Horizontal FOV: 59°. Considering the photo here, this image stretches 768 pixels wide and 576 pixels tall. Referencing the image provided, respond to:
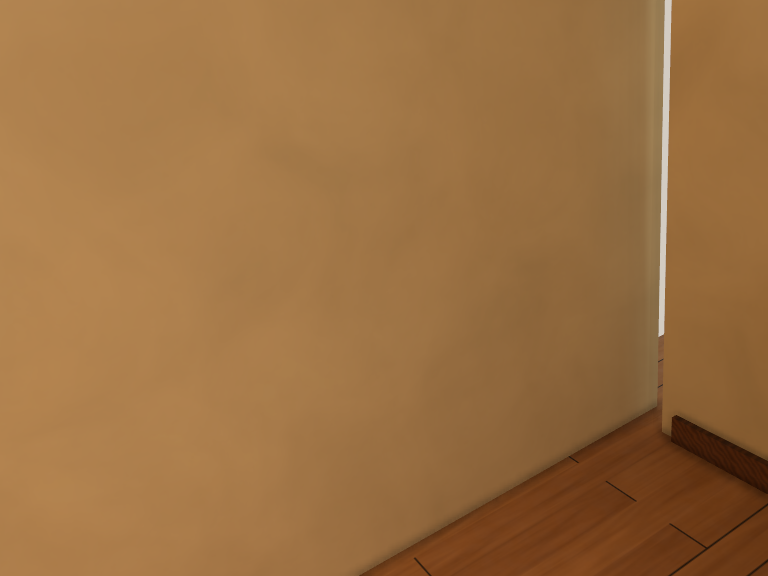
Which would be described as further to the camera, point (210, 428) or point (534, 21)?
point (534, 21)

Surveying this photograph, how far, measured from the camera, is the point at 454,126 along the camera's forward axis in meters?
1.537

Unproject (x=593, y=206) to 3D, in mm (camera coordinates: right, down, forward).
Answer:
(570, -222, 1838)

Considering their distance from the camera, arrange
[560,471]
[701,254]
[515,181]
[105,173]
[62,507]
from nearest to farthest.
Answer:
[105,173]
[62,507]
[515,181]
[701,254]
[560,471]

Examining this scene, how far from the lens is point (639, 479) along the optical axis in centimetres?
195.5

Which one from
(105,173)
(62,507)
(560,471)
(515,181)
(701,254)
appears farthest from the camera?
(560,471)

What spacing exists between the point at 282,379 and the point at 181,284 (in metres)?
0.322

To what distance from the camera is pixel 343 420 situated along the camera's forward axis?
161.3 cm

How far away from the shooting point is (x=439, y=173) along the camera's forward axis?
1553mm

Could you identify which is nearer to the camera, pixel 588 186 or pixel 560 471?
pixel 588 186

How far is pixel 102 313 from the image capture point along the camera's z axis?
125.9 centimetres

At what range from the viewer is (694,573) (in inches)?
64.44

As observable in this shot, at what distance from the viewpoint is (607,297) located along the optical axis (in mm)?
1973

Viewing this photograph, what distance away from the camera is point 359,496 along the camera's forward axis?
67.14 inches

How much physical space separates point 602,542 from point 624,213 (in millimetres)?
894

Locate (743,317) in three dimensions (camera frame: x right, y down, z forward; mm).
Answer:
(927, 76, 1742)

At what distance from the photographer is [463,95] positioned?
152.6 centimetres

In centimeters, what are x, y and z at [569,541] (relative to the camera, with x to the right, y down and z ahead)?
(49.0, 66.9, 178.4)

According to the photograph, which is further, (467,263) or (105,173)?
(467,263)

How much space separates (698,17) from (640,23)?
6.92 inches

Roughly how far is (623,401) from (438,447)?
718 millimetres

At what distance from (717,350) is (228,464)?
1323 millimetres

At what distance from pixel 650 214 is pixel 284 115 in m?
1.169
